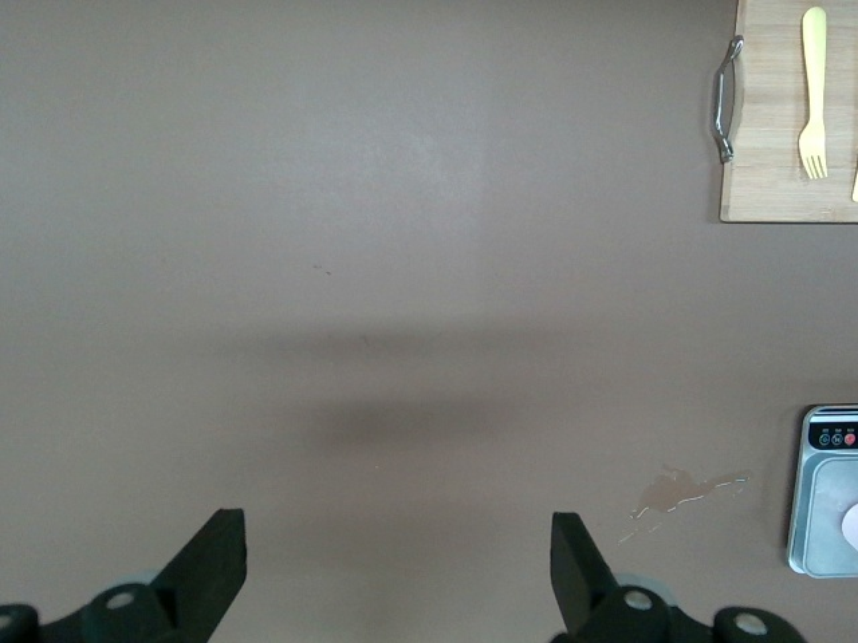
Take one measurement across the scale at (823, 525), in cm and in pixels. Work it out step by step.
Actual size ≈ 20.0 cm
Opposite edges: (822, 406), (822, 578)
Size in the image = 578 - 406 = 172 px
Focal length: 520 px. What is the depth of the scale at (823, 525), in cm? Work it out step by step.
Depth = focal length × actual size / size in the image = 520 × 20.0 / 172 = 60.5 cm
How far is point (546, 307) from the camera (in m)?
0.542
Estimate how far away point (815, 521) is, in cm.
57.2
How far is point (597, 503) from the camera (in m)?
0.588
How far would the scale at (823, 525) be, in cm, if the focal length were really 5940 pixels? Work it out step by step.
Depth = focal length × actual size / size in the image = 5940 × 20.0 / 172 = 690.7 cm
